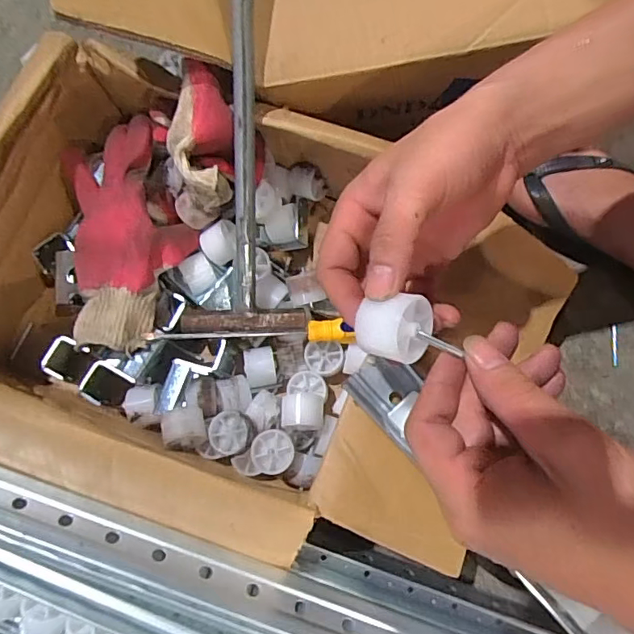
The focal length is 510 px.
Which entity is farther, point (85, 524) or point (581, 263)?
point (581, 263)

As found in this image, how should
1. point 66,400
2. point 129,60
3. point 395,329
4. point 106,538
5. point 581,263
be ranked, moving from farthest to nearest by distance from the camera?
1. point 581,263
2. point 66,400
3. point 129,60
4. point 106,538
5. point 395,329

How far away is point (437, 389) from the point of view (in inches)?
9.24

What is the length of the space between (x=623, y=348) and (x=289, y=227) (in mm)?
335

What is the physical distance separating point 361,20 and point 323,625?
445 mm

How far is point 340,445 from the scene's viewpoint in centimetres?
35.6

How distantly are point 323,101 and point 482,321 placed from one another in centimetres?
21.8

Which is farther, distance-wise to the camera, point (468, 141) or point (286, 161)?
point (286, 161)

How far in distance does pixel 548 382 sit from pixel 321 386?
0.234 meters

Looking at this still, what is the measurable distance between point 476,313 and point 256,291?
0.191 meters

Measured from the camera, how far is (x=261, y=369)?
452 millimetres

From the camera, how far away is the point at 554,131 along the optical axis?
0.270m

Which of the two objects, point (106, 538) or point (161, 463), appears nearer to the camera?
point (161, 463)

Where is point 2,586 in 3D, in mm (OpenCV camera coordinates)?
(-232, 199, 377)

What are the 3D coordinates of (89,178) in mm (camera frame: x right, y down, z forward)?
(-203, -123, 454)

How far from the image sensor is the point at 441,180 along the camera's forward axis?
242 millimetres

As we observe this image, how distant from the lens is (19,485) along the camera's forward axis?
38.8cm

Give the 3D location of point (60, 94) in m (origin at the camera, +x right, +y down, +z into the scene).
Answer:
(-0.218, -0.188, 0.433)

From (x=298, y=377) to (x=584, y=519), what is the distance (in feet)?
0.968

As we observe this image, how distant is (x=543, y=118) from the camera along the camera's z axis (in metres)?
0.267

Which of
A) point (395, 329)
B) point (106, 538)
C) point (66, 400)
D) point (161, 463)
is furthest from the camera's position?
point (66, 400)

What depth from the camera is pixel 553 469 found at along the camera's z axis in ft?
0.644

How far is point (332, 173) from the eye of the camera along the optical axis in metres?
0.461
